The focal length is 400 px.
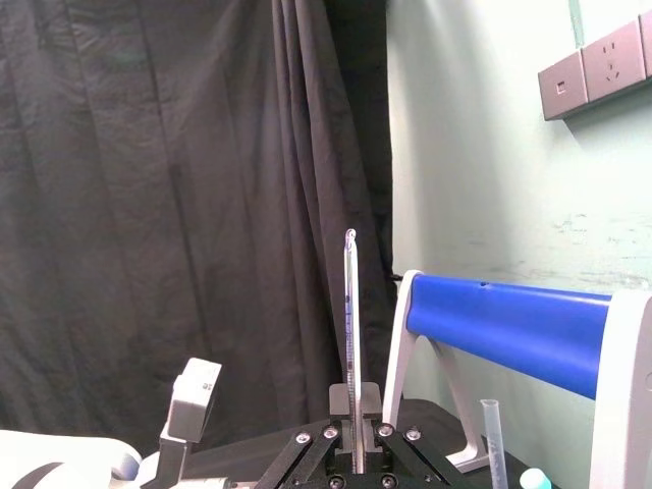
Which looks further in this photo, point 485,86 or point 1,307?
point 1,307

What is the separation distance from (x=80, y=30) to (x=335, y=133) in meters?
0.807

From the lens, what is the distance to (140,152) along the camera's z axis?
3.676 ft

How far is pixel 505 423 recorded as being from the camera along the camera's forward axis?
957mm

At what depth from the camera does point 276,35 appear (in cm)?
103.6

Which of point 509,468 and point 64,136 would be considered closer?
point 509,468

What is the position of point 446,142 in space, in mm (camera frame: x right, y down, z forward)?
(302, -283, 1037)

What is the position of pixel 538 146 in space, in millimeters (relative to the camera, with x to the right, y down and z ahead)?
(398, -200, 761)

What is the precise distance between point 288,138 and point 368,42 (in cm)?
40.5

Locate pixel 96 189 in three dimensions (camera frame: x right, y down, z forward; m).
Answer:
(-0.656, -0.171, 1.117)

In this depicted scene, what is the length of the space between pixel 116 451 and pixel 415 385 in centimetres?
112.0

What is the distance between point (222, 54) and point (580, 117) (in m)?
0.913

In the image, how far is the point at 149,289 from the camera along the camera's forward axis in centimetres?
113.3

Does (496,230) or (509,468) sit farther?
(496,230)

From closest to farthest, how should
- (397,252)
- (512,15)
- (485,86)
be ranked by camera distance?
1. (512,15)
2. (485,86)
3. (397,252)

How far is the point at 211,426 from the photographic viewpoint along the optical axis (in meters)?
1.152

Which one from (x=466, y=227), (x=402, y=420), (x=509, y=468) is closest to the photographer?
(x=509, y=468)

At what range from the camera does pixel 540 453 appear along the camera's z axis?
2.835ft

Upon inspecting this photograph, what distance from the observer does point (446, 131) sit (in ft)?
3.383

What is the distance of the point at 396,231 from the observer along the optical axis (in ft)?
4.546

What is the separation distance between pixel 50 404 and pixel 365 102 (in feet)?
4.084

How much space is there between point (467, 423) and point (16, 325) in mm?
1213

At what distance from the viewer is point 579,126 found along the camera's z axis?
0.674 meters
